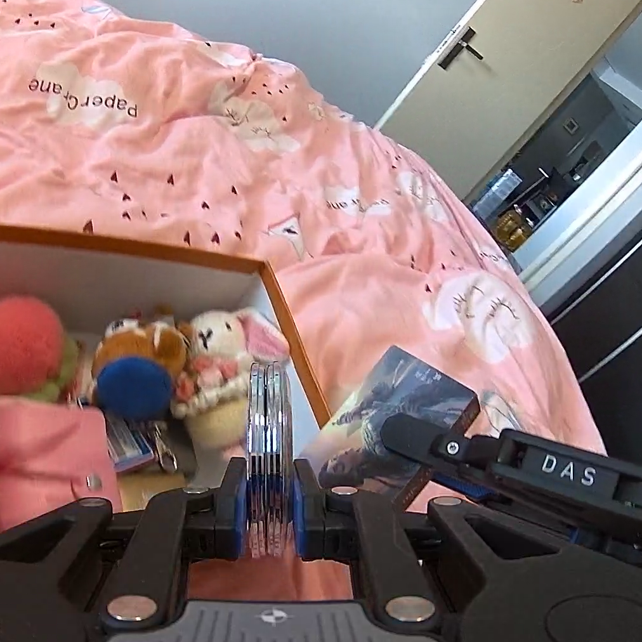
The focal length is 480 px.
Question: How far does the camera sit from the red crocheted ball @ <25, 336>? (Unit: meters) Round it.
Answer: 0.29

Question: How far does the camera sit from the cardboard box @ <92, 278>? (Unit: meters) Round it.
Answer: 0.34

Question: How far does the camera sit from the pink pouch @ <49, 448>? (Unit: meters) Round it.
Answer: 0.26

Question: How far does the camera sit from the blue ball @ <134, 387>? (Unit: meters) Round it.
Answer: 0.29

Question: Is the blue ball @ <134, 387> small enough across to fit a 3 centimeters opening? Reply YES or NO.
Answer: NO

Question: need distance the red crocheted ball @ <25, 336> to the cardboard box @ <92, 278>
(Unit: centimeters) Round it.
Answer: 7

